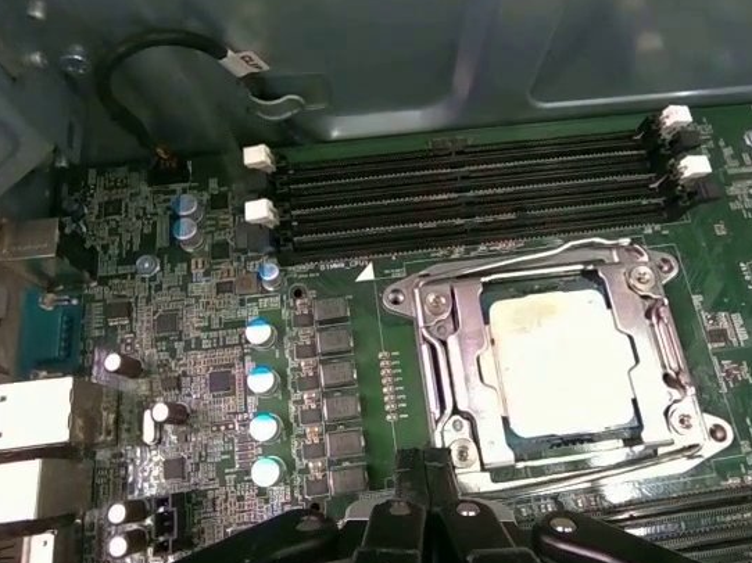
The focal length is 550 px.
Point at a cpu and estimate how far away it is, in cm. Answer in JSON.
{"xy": [562, 359], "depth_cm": 17.2}
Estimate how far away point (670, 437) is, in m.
0.166
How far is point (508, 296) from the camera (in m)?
0.183
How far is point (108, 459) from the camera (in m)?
0.165
